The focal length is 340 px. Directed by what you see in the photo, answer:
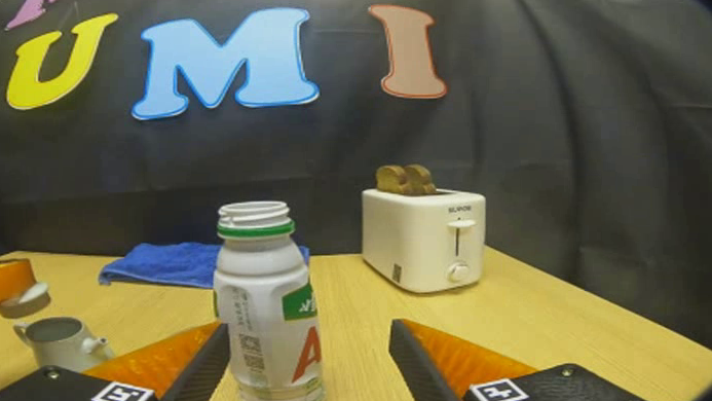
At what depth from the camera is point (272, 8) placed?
532mm

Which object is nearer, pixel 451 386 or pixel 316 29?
pixel 451 386

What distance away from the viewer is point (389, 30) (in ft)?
1.915

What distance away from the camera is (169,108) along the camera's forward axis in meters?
0.522

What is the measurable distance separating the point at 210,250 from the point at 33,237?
0.430 meters

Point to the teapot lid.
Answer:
(23, 301)

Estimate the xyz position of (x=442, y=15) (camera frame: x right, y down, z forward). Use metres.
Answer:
(0.208, -0.460, 0.605)

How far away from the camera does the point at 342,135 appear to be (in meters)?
0.590

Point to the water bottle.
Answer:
[267,314]

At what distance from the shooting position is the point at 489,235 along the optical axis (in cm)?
65.4

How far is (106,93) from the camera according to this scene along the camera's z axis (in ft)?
1.622

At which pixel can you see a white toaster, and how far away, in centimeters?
(423,239), 40.3 centimeters

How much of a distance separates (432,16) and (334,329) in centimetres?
69.5

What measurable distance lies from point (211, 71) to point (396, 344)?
23.41 inches

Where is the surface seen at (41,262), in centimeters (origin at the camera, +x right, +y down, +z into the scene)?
(-60.5, 13.7, 40.5)

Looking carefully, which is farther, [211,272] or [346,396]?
[211,272]

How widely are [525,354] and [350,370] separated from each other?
164mm

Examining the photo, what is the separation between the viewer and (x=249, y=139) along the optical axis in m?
0.561

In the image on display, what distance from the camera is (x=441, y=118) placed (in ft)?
2.032
